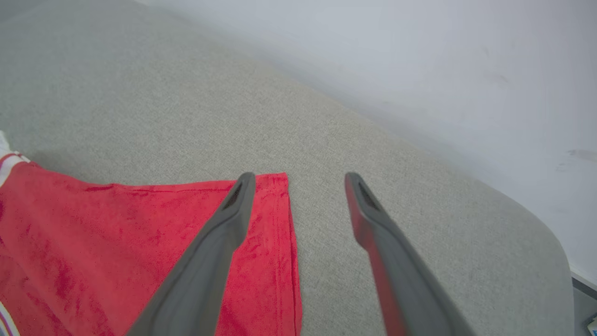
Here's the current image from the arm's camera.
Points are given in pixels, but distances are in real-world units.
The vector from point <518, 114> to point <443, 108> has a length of 123 millimetres.
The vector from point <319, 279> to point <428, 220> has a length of 166 millimetres.
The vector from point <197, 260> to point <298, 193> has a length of 224 millimetres.
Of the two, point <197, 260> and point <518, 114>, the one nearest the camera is point <197, 260>.
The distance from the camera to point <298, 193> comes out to 287 millimetres.
